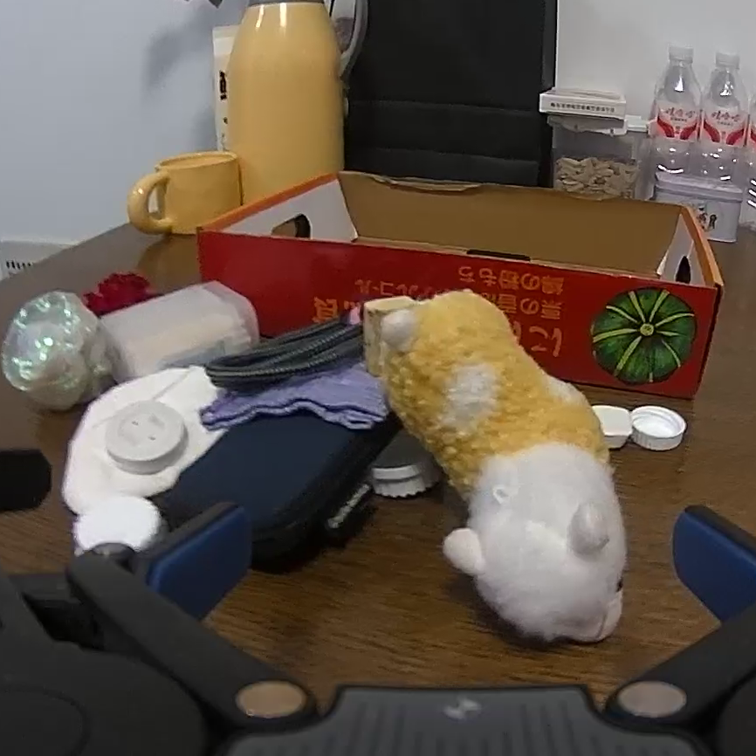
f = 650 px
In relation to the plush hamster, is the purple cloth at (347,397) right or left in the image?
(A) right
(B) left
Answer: (B) left
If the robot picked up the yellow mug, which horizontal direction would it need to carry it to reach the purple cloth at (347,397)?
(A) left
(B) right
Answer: (B) right
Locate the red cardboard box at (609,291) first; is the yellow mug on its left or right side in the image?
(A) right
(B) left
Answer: (B) left
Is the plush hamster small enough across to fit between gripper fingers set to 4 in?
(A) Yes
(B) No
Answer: (A) Yes
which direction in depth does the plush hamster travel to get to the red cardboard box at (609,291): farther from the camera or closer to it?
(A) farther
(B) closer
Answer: (A) farther
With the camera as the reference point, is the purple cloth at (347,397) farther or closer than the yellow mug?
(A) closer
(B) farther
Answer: (A) closer
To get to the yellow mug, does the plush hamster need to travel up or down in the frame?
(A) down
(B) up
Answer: (B) up
